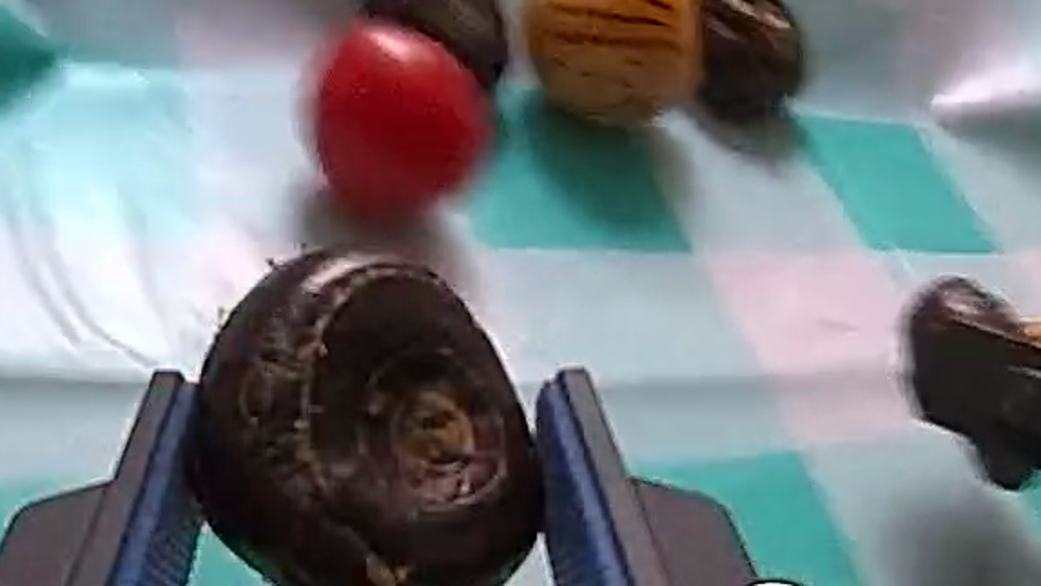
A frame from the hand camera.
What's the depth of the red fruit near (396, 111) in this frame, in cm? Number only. 21.6
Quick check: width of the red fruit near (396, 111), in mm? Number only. 36
